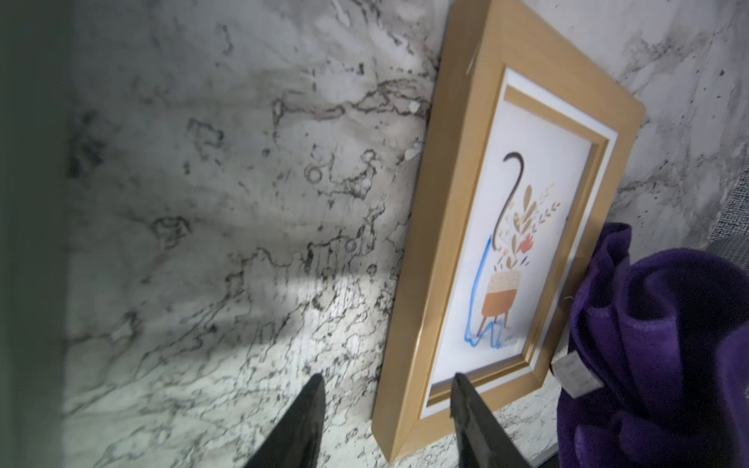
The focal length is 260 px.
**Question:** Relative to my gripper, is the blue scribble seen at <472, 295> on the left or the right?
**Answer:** right

